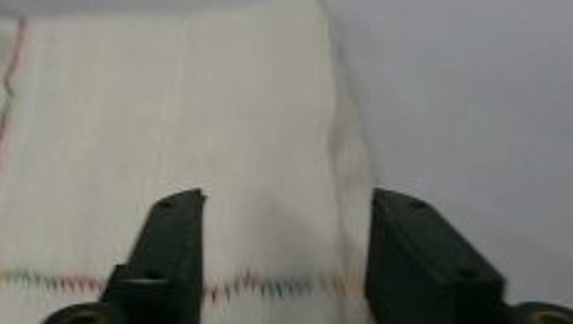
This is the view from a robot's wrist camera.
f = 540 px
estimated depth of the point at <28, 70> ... 179 mm
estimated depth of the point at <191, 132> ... 158 mm
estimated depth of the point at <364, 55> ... 179 mm
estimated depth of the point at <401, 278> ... 80 mm
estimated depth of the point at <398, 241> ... 81 mm
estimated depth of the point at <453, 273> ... 70 mm
